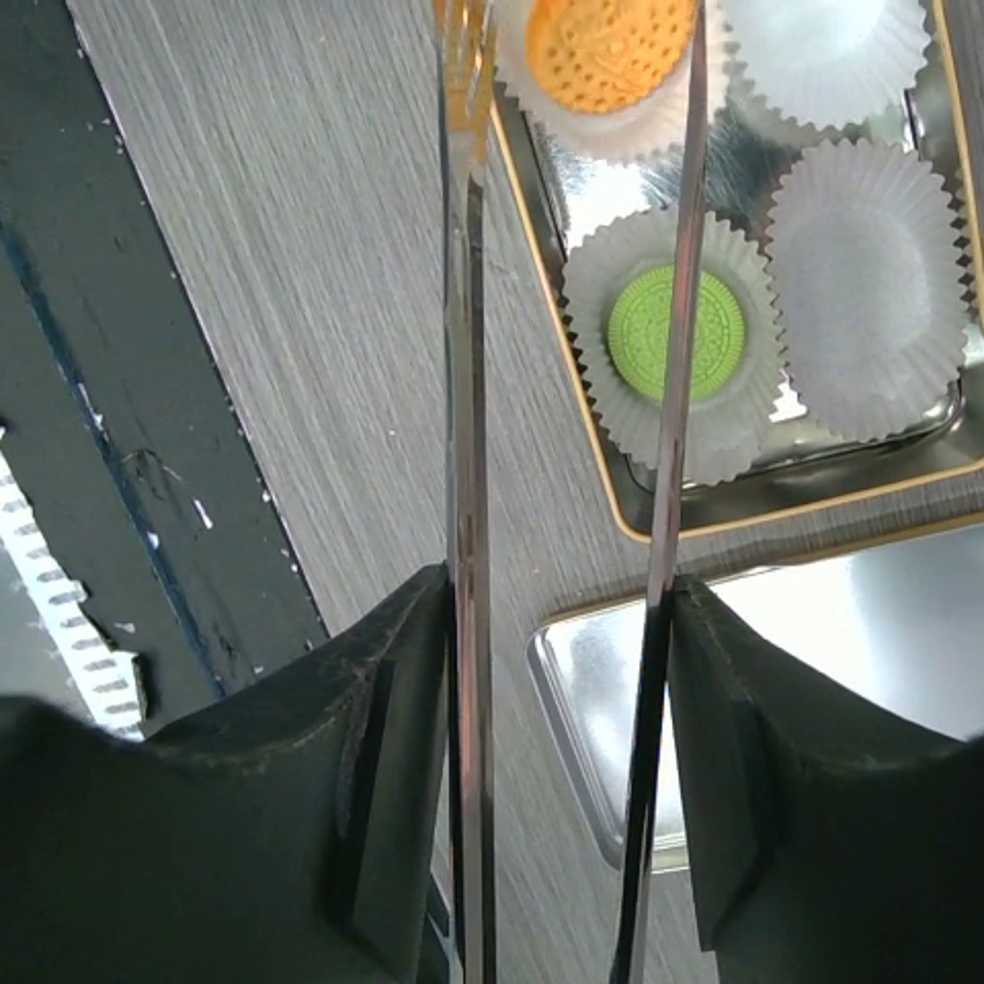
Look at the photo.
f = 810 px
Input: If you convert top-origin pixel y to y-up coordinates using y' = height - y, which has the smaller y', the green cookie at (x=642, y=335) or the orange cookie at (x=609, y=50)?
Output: the green cookie
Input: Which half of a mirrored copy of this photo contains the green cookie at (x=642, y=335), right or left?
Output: left
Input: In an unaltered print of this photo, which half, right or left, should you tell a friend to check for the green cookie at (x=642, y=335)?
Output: right
